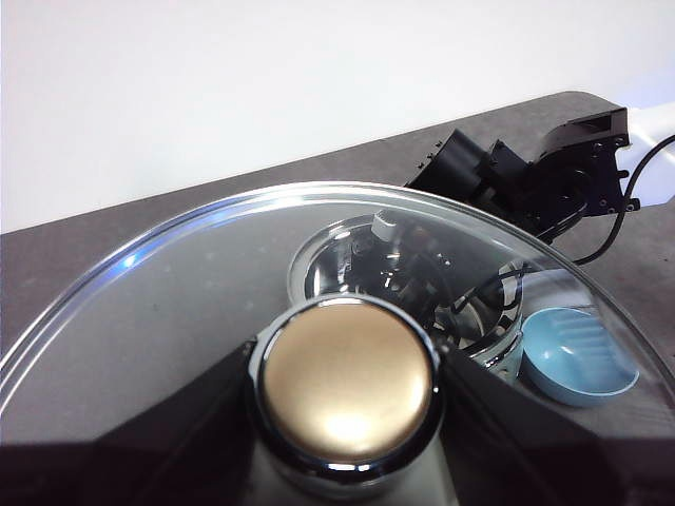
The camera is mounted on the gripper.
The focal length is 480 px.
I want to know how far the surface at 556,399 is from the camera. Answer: 49.9 cm.
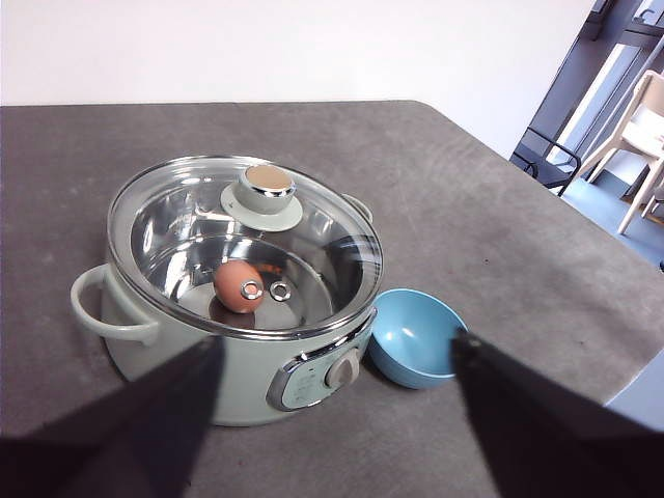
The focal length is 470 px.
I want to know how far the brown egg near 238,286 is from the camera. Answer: 45.4 cm.
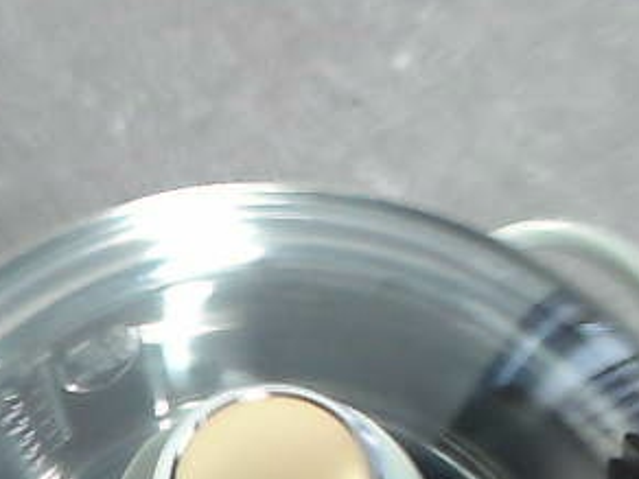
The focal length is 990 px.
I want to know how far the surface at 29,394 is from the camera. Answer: 28.3 cm.
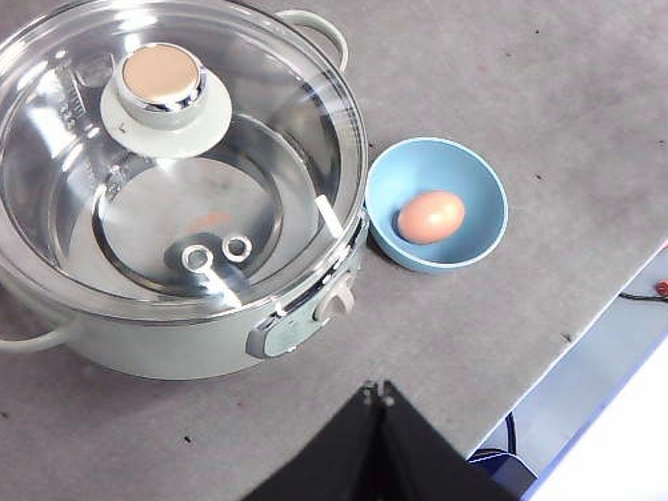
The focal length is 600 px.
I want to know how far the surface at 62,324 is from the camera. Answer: 34.7 cm.
